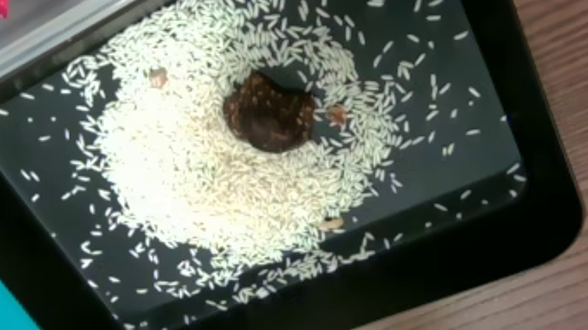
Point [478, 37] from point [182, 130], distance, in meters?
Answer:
Around 0.145 m.
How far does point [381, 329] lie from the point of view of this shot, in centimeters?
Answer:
It's 33.9 cm away.
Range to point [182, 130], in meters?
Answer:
Maybe 0.279 m.
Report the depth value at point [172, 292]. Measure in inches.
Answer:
Roughly 12.9 in from the viewpoint.
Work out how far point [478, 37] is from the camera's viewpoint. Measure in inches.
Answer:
Roughly 10.3 in from the viewpoint.
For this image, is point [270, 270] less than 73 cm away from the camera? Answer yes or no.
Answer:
Yes.
